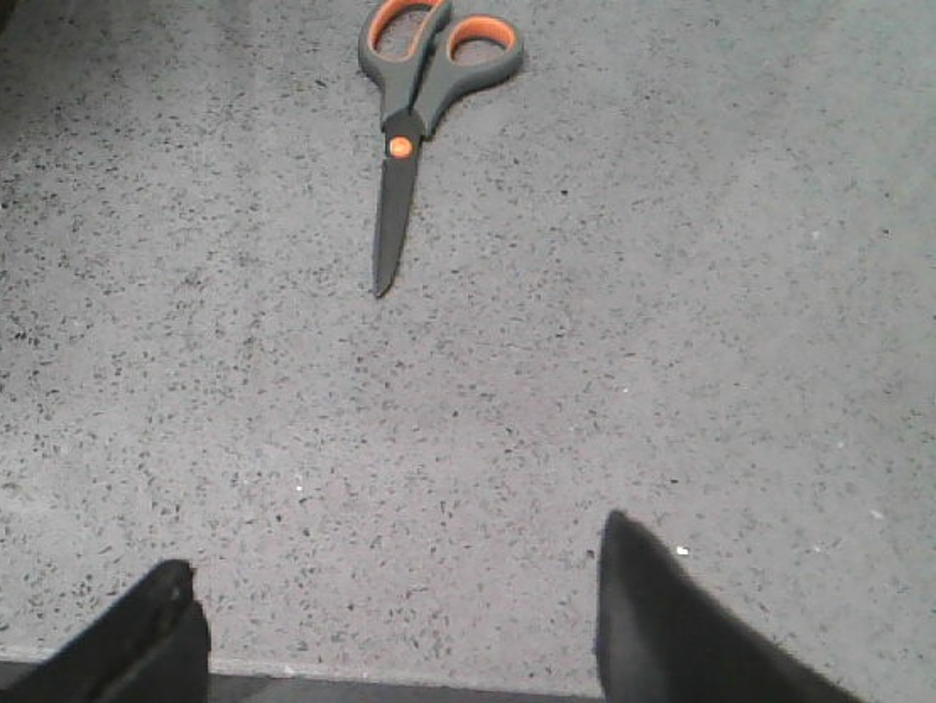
Prompt: What's the hand-relative offset to the scissors seen at <423, 80> in centimeters?
Response: Right by 1.0 cm; up by 6.8 cm; forward by 32.6 cm.

